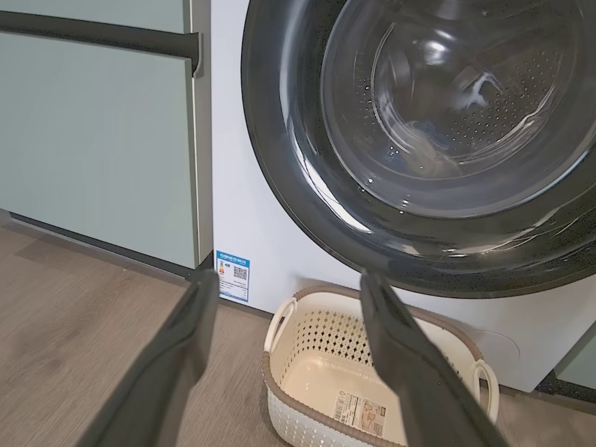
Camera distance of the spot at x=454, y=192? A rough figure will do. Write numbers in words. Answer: forty-seven centimetres
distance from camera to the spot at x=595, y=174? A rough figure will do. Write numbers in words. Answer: thirty-eight centimetres
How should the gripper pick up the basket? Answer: Grasp one of its looped handles or its rim.
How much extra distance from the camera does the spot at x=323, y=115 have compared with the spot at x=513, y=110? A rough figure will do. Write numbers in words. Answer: seven centimetres
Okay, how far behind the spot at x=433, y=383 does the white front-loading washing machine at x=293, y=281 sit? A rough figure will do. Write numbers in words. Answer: fifty-eight centimetres
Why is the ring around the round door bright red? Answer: It isn't red; it's black.
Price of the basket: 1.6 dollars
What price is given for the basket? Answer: The basket's price is given as 1.6 dollars.
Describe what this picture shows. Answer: Two dark gripper fingers reach toward a cream laundry-style basket on a wood-look floor, in front of a white front-loading washing machine beside a pale green cabinet.
